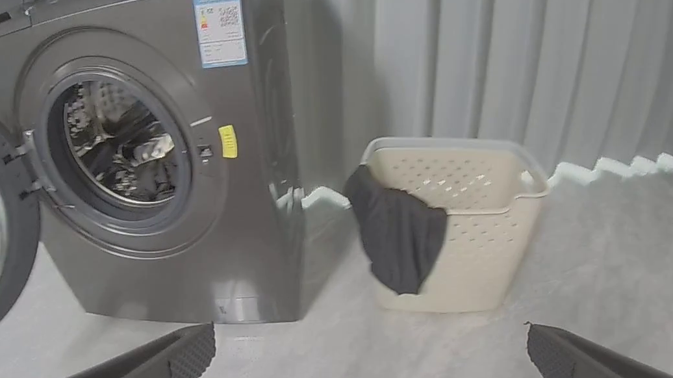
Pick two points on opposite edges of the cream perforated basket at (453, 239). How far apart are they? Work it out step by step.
True size ≈ 41.7 cm
Edge pixels: (453, 312), (455, 140)
Size in pixels = √((455 - 453)² + (312 - 140)²) = 172 px
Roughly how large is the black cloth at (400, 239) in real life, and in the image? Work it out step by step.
True size ≈ 18.7 cm
Edge pixels: (354, 214), (436, 260)
Size in pixels = √((436 - 354)² + (260 - 214)²) = 94 px
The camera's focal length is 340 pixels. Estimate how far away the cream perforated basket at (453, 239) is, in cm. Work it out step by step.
Distance from the camera = focal length · true size / size in pixels = 340 · 41.7 / 172 = 82.4 cm
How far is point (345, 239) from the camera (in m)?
1.027
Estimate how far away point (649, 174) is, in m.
1.322
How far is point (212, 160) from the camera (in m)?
0.533
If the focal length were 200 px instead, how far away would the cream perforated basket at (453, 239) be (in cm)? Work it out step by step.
Distance from the camera = focal length · true size / size in pixels = 200 · 41.7 / 172 = 48.5 cm
